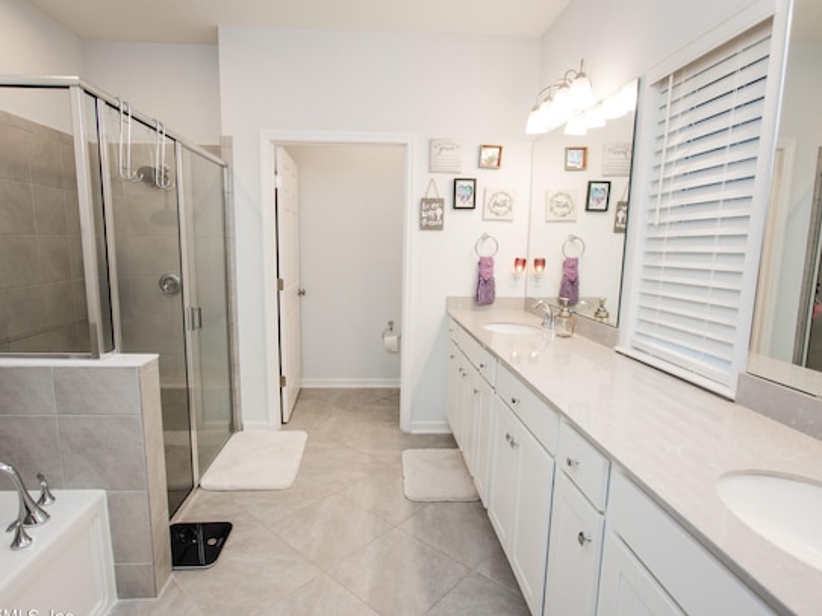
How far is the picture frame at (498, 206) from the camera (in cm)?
311.9
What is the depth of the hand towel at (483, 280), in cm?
313.1
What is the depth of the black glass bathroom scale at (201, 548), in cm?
209.0
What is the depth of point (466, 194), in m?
3.086
